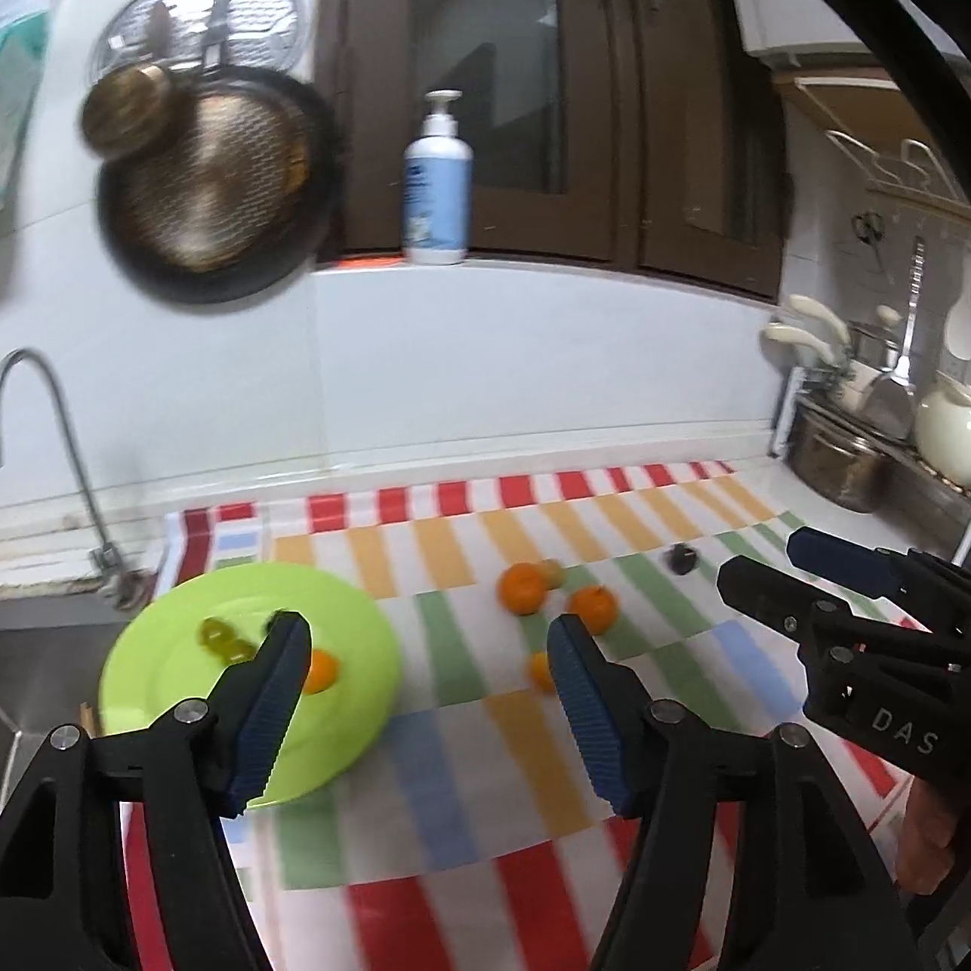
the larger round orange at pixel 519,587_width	38 mm.
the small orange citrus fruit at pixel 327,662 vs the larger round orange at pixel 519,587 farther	The larger round orange.
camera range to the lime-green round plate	291 mm.
